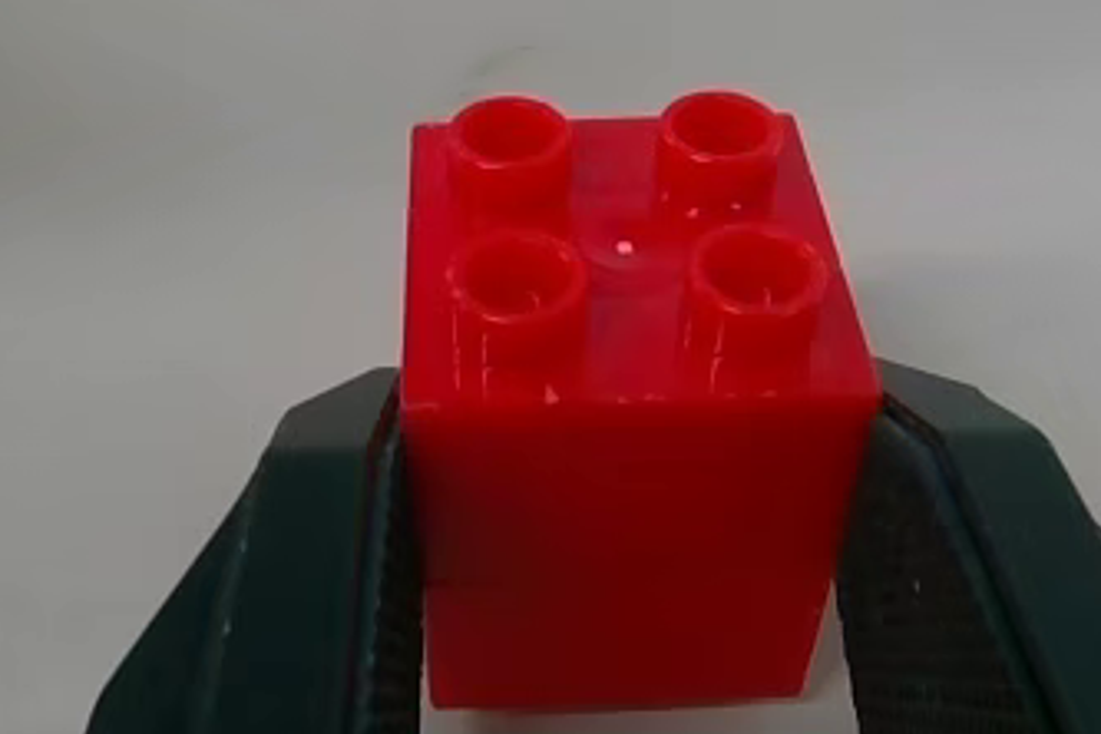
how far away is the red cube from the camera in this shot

81 millimeters

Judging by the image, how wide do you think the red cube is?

29 millimeters

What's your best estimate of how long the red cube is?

44 millimeters

